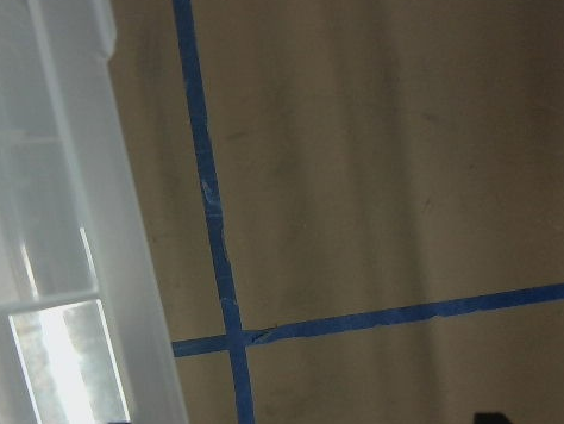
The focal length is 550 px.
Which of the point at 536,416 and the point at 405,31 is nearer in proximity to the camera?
the point at 405,31

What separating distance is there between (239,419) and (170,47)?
0.224 meters

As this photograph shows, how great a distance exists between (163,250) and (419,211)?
5.96 inches

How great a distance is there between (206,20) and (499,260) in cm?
21.9

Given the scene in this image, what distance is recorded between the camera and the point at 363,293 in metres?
0.330

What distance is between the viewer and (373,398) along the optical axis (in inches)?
13.36

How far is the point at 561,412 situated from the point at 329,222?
194 mm

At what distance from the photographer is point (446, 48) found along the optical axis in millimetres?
314

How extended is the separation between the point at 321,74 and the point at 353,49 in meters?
0.022

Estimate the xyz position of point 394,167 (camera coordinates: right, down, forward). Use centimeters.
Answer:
(6.5, -2.6, 32.1)

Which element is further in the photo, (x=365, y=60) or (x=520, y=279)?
(x=520, y=279)

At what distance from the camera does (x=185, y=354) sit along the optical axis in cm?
32.7

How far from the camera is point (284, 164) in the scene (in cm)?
31.6

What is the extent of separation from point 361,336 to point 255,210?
0.101 m

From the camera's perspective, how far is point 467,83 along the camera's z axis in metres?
0.317

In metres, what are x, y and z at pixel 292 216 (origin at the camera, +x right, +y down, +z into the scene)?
(0.006, 0.002, 0.321)

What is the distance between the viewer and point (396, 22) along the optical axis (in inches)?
12.20

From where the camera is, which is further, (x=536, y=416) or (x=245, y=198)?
(x=536, y=416)

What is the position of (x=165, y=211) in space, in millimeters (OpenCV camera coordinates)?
(-67, 0, 315)

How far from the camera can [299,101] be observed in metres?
0.312

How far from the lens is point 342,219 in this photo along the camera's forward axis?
32.3cm
